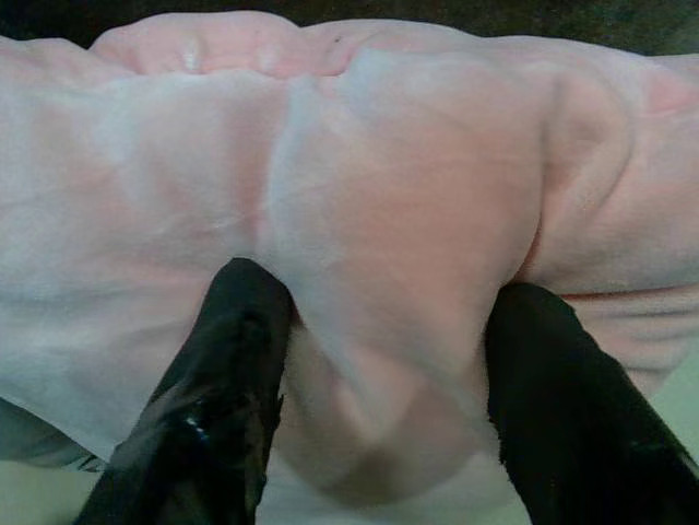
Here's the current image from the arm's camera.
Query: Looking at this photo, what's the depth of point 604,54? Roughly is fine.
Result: 4 in.
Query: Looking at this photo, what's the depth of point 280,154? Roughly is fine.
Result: 3 in.
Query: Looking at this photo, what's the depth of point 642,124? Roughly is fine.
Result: 4 in.
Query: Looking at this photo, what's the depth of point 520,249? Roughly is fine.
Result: 3 in.
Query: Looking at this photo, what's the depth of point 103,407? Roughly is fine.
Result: 4 in.
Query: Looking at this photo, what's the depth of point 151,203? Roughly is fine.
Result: 3 in.
